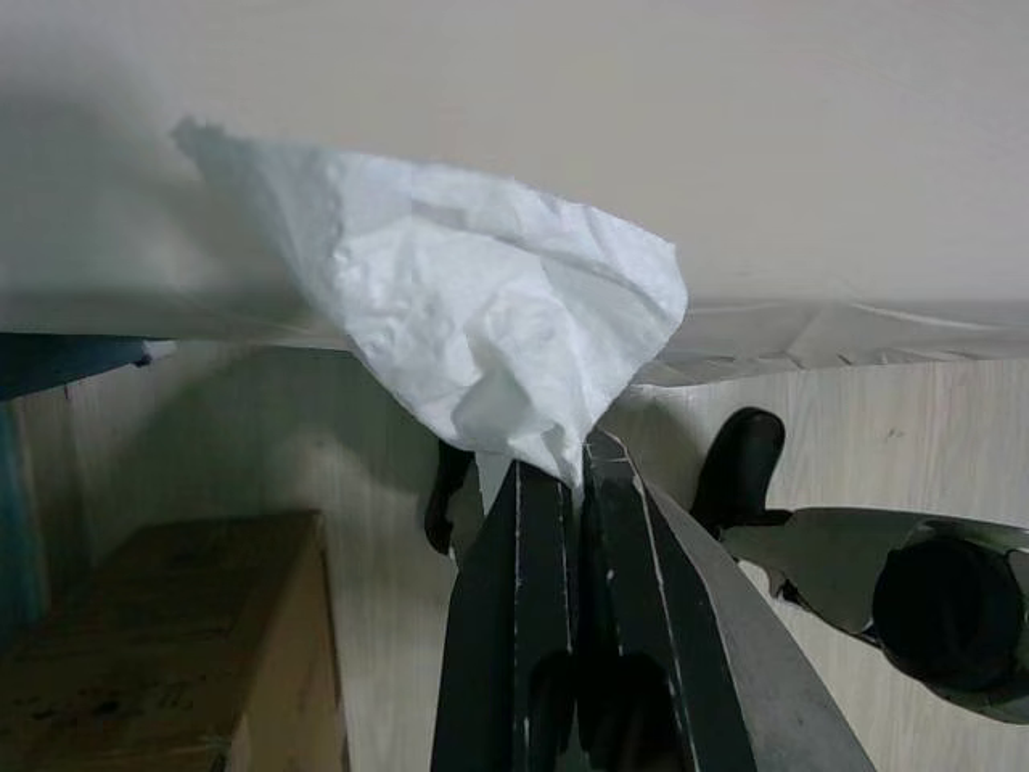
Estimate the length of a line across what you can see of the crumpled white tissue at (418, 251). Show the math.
Physical size ≈ 2.8 cm
Opposite edges: (376, 377), (447, 167)
Size in the image = √((447 − 376)² + (377 − 167)²) = 222 px
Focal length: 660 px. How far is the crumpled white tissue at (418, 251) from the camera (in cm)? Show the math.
Distance = focal length × physical size / size in the image = 660 × 2.8 / 222 = 8.3 cm
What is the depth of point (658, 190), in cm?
24.7
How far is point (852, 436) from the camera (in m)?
0.702
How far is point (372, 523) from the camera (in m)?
0.676
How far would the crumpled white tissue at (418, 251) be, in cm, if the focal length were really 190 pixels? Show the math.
Distance = focal length × physical size / size in the image = 190 × 2.8 / 222 = 2.4 cm
